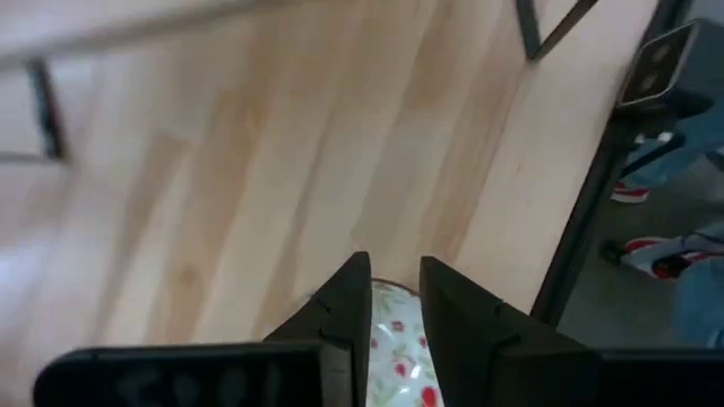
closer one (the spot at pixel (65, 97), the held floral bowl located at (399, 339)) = the held floral bowl located at (399, 339)
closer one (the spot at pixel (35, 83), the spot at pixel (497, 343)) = the spot at pixel (497, 343)
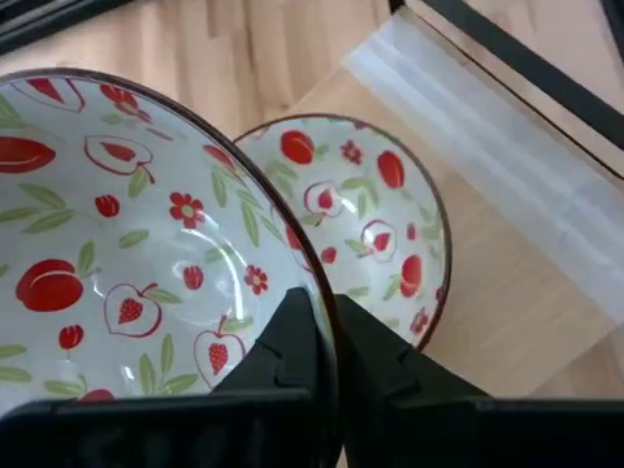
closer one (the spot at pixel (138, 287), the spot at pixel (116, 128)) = the spot at pixel (116, 128)
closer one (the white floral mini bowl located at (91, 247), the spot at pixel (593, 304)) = the white floral mini bowl located at (91, 247)
